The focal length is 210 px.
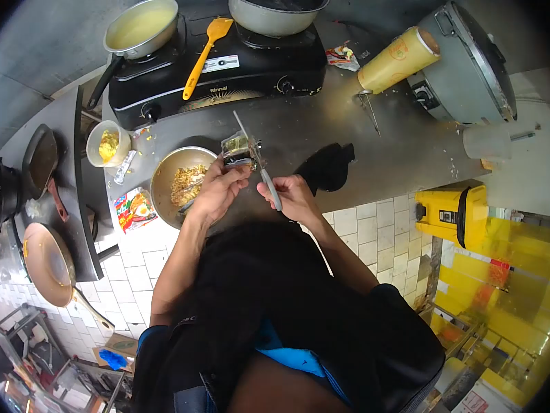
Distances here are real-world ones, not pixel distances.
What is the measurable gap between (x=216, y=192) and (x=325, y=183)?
0.320 m

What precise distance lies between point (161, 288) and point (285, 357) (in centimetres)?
29.2

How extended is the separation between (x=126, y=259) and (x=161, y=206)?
42.89 inches

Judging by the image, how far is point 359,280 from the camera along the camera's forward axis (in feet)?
1.160

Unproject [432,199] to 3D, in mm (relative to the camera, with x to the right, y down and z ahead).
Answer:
(1280, -66, 1375)

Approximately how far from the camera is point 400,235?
5.077 feet

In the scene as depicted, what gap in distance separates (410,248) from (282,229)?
5.440ft

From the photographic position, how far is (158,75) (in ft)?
1.312

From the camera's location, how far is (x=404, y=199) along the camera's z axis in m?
1.507

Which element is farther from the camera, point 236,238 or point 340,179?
point 340,179

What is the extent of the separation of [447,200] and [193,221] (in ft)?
5.502

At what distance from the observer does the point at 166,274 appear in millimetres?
345

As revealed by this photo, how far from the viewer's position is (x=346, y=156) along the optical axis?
57.9cm

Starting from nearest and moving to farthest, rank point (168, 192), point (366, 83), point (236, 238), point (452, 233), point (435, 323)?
point (236, 238) < point (168, 192) < point (366, 83) < point (452, 233) < point (435, 323)

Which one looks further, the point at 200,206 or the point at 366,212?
the point at 366,212

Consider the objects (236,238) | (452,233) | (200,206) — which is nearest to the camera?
(200,206)

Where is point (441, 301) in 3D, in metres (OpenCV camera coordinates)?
(1.865, 1.031, 1.630)

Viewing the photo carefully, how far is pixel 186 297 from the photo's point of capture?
0.329m

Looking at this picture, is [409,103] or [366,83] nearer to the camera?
[366,83]

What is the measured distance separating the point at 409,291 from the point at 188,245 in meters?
2.069

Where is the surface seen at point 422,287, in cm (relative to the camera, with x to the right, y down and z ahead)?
(150.3, 79.8, 165.2)

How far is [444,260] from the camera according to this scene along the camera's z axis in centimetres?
161.6

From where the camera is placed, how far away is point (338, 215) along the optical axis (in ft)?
4.779
